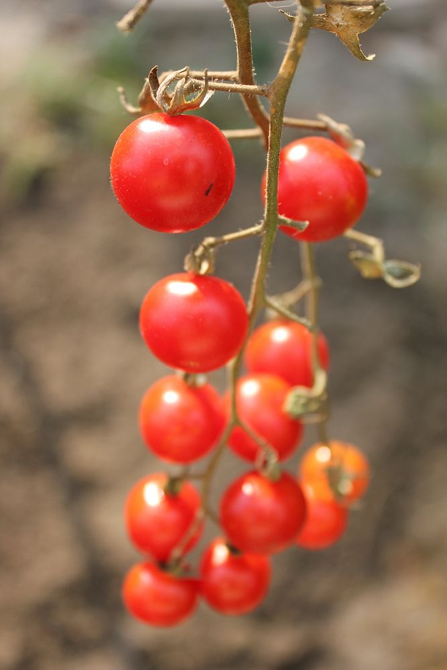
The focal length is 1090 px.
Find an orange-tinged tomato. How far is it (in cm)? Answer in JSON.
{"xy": [336, 472], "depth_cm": 32.7}
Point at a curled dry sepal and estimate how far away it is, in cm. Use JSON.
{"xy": [167, 98], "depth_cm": 23.5}
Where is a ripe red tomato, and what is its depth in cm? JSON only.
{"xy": [171, 172], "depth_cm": 23.6}
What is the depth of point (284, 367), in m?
0.326
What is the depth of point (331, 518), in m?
0.336
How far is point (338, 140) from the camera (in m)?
0.271
